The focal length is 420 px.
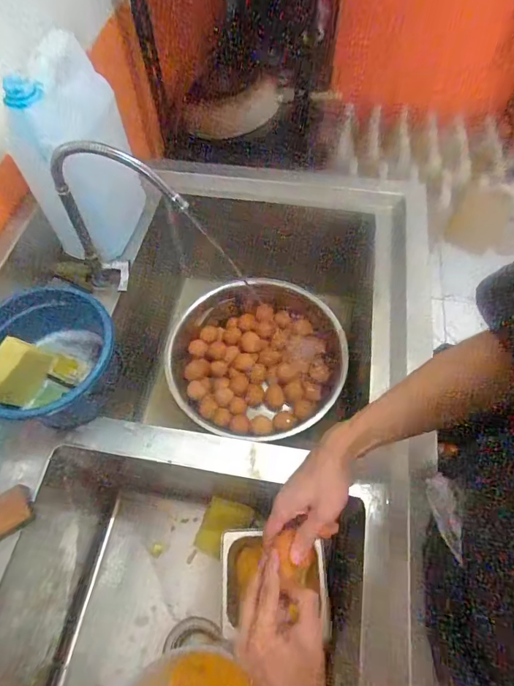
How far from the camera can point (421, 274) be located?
5.624 ft

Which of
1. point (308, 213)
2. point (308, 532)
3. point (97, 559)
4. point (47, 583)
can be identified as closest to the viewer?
point (308, 532)

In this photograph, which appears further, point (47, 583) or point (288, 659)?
point (47, 583)

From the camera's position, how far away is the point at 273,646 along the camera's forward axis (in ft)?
1.294

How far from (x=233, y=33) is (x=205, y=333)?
29.05 inches

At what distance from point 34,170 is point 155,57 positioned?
0.585 m

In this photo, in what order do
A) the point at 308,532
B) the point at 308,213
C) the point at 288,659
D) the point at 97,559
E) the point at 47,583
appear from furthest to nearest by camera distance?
the point at 308,213 > the point at 97,559 > the point at 47,583 > the point at 308,532 > the point at 288,659

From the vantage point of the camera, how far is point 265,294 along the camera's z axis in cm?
94.4

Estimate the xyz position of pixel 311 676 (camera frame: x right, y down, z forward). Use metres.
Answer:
(0.049, 0.304, 0.391)

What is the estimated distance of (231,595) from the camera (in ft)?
2.311

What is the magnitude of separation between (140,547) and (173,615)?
13.0cm

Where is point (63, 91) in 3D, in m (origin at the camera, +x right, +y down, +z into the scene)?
(-0.270, -0.351, 0.578)

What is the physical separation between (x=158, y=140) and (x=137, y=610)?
44.97 inches

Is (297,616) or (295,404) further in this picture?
(295,404)

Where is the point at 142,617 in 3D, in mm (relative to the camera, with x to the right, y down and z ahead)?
(-203, 489, 759)

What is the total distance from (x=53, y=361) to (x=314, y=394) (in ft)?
1.664

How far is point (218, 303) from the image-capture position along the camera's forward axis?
938mm

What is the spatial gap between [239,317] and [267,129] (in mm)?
792

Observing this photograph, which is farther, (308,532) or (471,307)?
(471,307)

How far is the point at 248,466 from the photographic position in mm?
600

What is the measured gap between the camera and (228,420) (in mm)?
893

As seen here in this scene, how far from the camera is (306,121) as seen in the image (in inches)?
57.03

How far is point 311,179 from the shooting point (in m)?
0.876
